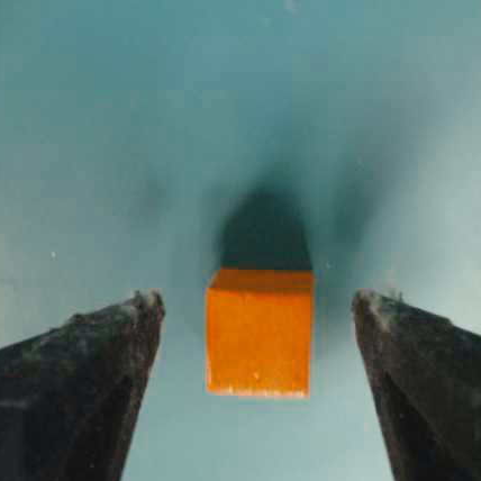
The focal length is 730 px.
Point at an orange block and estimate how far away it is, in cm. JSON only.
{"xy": [260, 309], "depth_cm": 16.6}
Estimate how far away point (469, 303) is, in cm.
18.7
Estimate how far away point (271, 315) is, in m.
0.17
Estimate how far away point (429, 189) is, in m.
0.18
